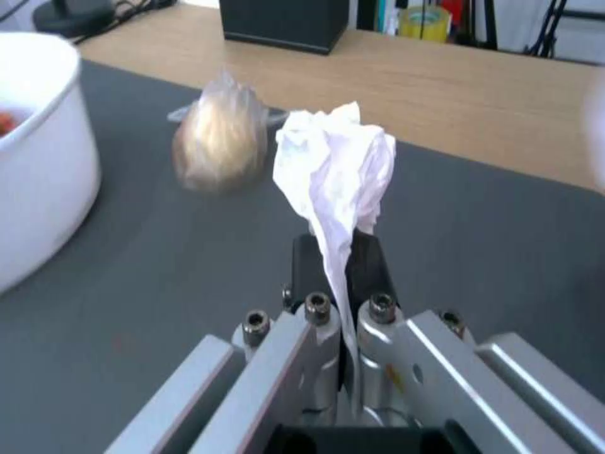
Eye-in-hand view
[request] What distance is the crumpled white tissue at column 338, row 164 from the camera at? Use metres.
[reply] around 0.119 metres
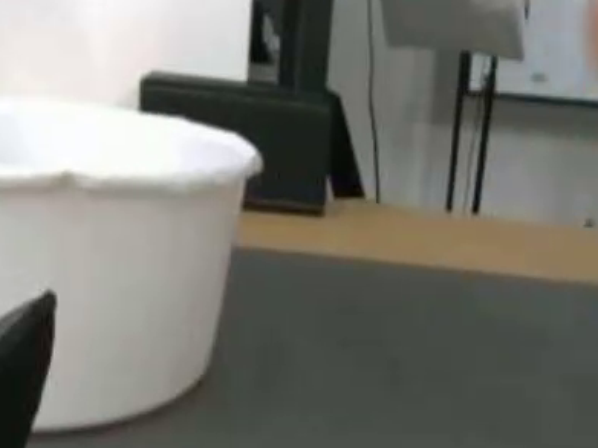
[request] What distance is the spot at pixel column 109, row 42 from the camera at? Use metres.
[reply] around 0.886 metres
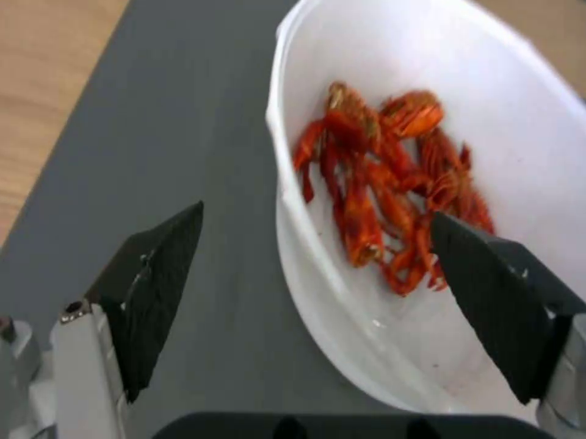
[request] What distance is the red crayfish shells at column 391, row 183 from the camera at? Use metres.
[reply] around 0.241 metres
